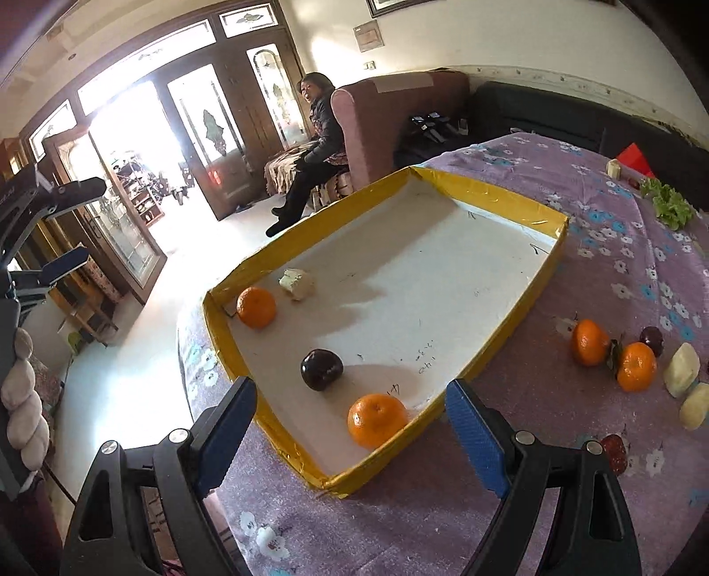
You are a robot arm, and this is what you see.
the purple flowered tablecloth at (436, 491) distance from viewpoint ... 5.0 in
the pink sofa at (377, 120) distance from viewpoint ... 43.6 in
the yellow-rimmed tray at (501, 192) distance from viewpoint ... 9.9 in
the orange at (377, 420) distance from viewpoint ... 5.4 in
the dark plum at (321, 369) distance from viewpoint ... 7.1 in
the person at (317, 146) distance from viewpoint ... 56.5 in
